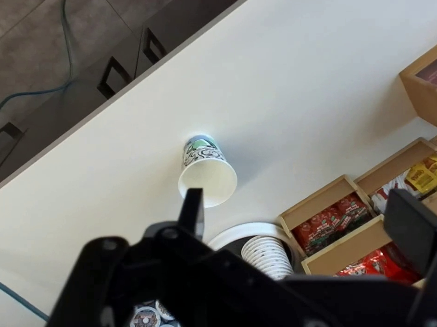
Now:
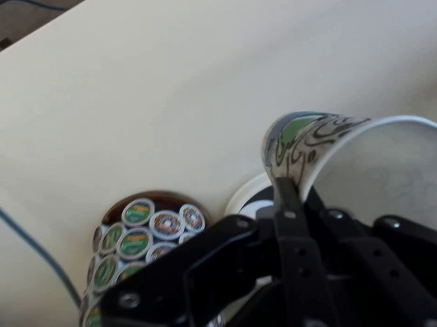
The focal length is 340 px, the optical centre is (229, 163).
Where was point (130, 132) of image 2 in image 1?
[109, 223]
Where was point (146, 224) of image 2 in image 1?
hidden
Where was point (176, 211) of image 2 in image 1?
hidden
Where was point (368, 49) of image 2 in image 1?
[281, 137]
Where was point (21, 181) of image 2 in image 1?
[32, 269]
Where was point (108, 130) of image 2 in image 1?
[92, 224]
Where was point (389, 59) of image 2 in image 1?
[300, 141]
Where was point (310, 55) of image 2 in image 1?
[236, 149]
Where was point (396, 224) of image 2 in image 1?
on the gripper
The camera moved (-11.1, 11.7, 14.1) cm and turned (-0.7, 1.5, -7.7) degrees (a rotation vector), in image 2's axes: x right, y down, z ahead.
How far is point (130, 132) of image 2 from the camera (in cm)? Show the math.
Same point in image 1: (109, 223)
Lens distortion: small
With the camera's turn undone = (109, 223) rotated by (0.7, -1.5, 7.7) degrees = (92, 202)
Disparity in y = 202 − 132 = 70 px
Pixels from centre = 202 − 163 = 39 px
Depth = (focal length × move down − pixels from centre × move ahead) ÷ disparity = (340 × 11.7 − 39 × 14.1) ÷ 70 = (3978 − 549.9) ÷ 70 = 3428.1 ÷ 70 = 49.0 cm
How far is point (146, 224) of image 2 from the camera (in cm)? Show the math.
Same point in image 1: hidden, so can't triangulate
Depth by eye ≈ 47.0 cm
